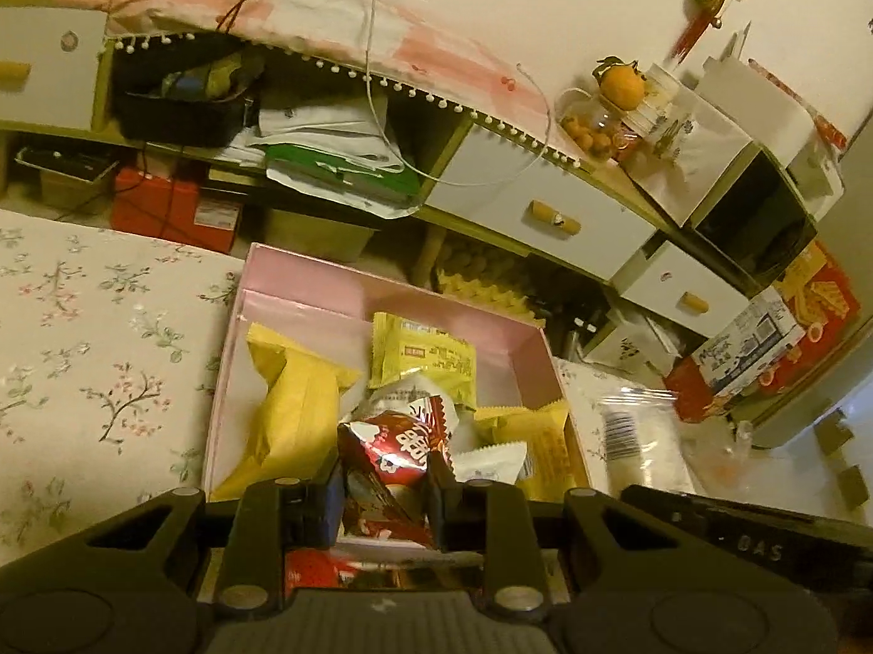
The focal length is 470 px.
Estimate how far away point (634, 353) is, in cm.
109.5
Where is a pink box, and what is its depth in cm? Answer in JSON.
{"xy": [318, 303], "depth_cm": 35.5}
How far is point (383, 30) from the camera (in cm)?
56.4
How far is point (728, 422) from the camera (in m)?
1.29
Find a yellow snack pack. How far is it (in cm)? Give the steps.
Location: (404, 348)
Endpoints: (372, 349), (475, 370)
Size in pixels = √((475 - 372)² + (370 - 349)²) = 105 px
Real size ≈ 7.9 cm
Depth = focal length × real size / size in pixels = 470 × 7.9 / 105 = 35.4 cm
